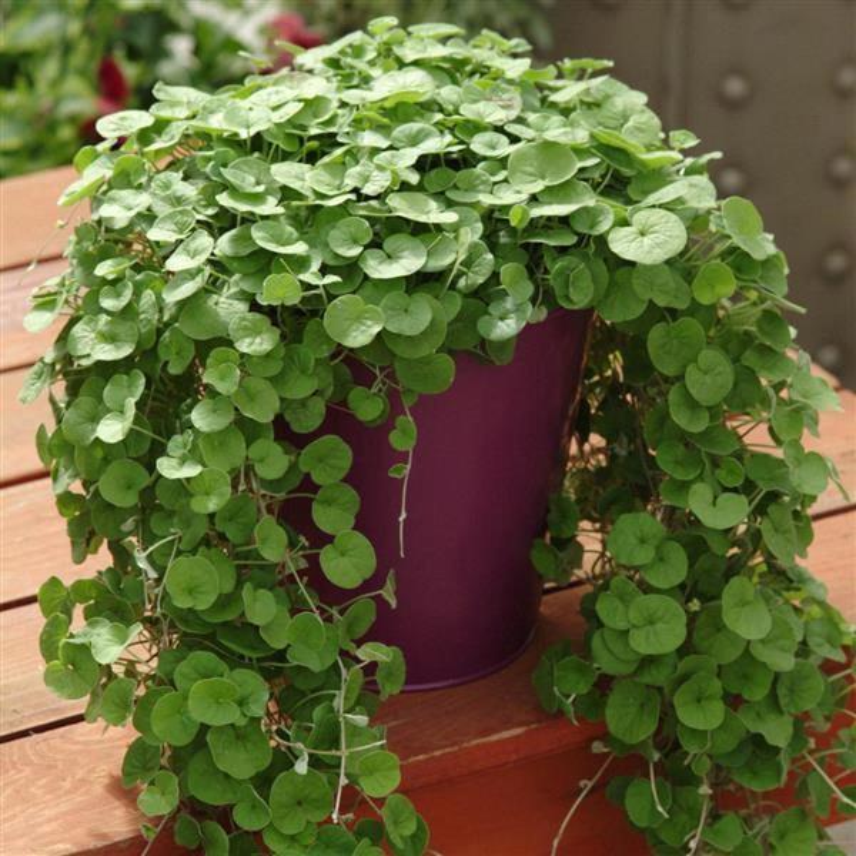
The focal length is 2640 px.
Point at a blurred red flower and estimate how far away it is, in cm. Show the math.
Location: (107, 94)
Endpoints: (90, 139), (117, 63)
Size in the image = sqrt((117 - 90)^2 + (139 - 63)^2) = 81 px
True size: about 6.3 cm
Distance from the camera = focal length * true size / size in the image = 2640 * 6.3 / 81 = 205.3 cm
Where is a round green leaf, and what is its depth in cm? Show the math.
Location: (648, 237)
Endpoints: (608, 243), (685, 230)
Size in the image = sqrt((685 - 608)^2 + (243 - 230)^2) = 78 px
True size: about 3.1 cm
Distance from the camera = focal length * true size / size in the image = 2640 * 3.1 / 78 = 104.9 cm
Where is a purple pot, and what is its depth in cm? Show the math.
Location: (465, 505)
Endpoints: (408, 688), (559, 311)
Size in the image = sqrt((559 - 408)^2 + (688 - 311)^2) = 406 px
True size: about 16.9 cm
Distance from the camera = focal length * true size / size in the image = 2640 * 16.9 / 406 = 109.9 cm
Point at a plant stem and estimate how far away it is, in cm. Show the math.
Location: (577, 805)
Endpoints: (549, 855), (609, 755)
Size in the image = sqrt((609 - 549)^2 + (855 - 755)^2) = 117 px
True size: about 4.8 cm
Distance from the camera = focal length * true size / size in the image = 2640 * 4.8 / 117 = 108.3 cm
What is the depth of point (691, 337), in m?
1.047
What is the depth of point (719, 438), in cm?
105.3
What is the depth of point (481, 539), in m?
1.110
